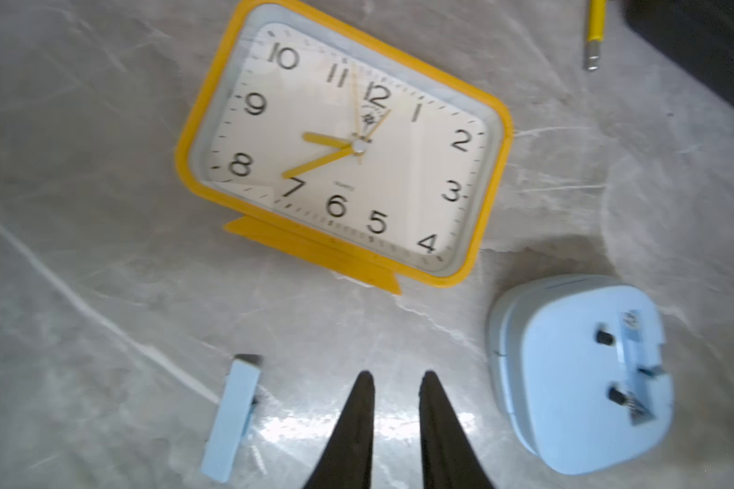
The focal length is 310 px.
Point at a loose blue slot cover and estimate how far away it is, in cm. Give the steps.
Position in the image: (231, 416)
Edges: (216, 412), (250, 421)
Size in pixels = sqrt((250 - 216)^2 + (421 - 412)^2) = 35 px
True size: about 1.9 cm
Depth = focal length * true size / size in pixels = 310 * 1.9 / 35 = 16.8 cm
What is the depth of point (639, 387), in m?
0.17
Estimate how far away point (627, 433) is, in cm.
16.7
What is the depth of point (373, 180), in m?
0.16
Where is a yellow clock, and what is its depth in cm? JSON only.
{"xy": [343, 137], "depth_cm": 15.8}
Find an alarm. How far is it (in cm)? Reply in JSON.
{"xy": [579, 373], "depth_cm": 16.4}
